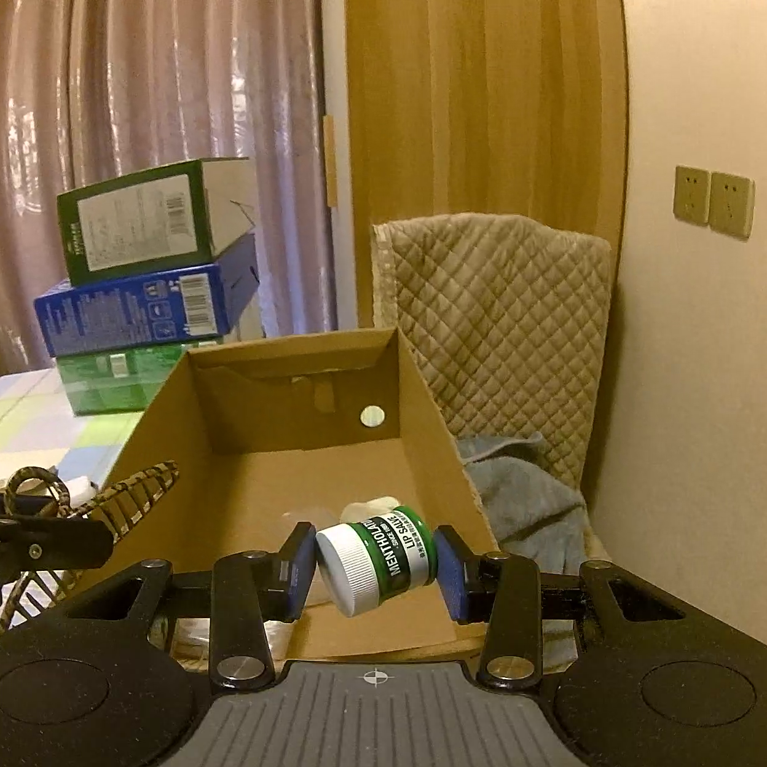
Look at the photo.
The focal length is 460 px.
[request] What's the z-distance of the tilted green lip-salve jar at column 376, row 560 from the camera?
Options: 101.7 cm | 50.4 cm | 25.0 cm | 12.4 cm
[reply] 12.4 cm
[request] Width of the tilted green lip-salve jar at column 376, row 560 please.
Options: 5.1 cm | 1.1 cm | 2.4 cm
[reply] 2.4 cm
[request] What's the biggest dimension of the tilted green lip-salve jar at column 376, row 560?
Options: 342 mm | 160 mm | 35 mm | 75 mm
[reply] 35 mm
